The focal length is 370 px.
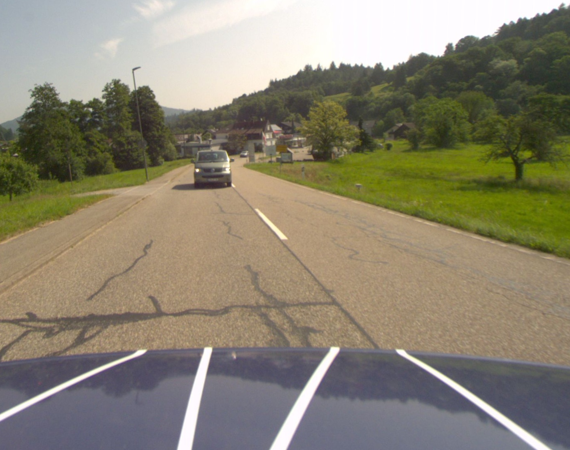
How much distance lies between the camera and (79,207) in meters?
10.9

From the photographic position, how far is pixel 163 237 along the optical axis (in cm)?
770

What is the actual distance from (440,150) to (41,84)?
78878 millimetres

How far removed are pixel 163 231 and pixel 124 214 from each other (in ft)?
9.33

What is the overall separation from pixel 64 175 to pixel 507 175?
6250cm

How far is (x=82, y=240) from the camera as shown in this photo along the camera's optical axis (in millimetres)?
7108

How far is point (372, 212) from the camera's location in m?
12.2

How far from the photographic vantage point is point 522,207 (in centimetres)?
2961

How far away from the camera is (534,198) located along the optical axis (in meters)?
32.6

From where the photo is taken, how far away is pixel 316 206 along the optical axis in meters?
13.4

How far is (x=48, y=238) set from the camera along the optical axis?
7.31 metres

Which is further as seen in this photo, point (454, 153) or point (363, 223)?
point (454, 153)

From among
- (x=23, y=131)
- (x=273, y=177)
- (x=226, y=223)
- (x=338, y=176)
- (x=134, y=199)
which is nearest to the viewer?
(x=226, y=223)

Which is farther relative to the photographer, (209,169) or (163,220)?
(209,169)

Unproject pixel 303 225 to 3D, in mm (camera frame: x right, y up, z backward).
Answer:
(347, 17, -9496)

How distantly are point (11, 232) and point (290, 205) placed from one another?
851 cm

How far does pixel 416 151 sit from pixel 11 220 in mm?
84076

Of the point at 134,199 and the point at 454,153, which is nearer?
the point at 134,199

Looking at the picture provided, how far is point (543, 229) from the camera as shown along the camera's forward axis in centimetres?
2373

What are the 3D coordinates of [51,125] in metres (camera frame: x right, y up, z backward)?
(-39.49, 16.30, -55.46)

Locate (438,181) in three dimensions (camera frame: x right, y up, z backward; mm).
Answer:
(15371, 4894, -42992)

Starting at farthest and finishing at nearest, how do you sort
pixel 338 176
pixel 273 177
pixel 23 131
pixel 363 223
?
1. pixel 23 131
2. pixel 338 176
3. pixel 273 177
4. pixel 363 223

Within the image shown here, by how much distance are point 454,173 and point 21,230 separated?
4654 cm
